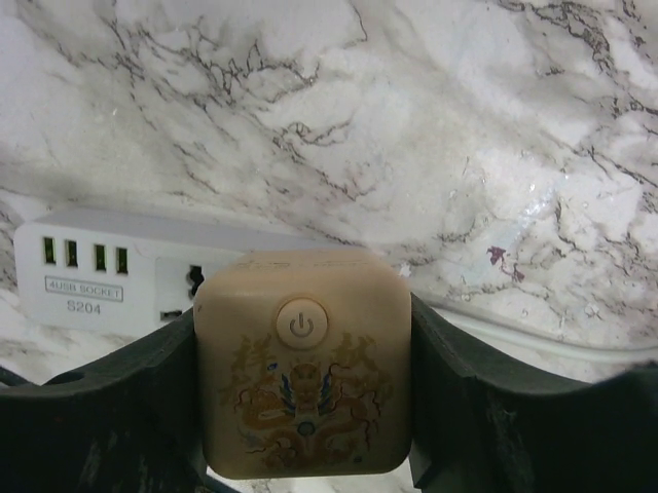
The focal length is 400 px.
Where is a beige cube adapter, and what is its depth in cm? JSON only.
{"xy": [304, 331], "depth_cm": 10.3}
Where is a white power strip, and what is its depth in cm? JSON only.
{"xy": [99, 271], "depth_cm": 17.4}
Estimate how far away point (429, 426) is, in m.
0.102
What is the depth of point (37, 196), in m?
0.194
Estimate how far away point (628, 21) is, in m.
0.168
